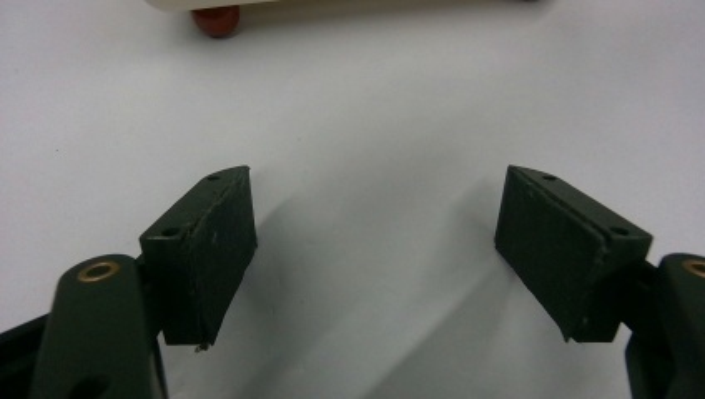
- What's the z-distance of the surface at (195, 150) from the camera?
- 117 mm
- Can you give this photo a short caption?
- Open black gripper above a white surface
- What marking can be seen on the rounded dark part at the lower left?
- It has a brass-coloured ring around a hole on its top.
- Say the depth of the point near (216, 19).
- 130 mm
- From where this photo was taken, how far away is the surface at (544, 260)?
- 75 mm
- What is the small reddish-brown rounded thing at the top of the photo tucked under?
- The edge of a cream-coloured object
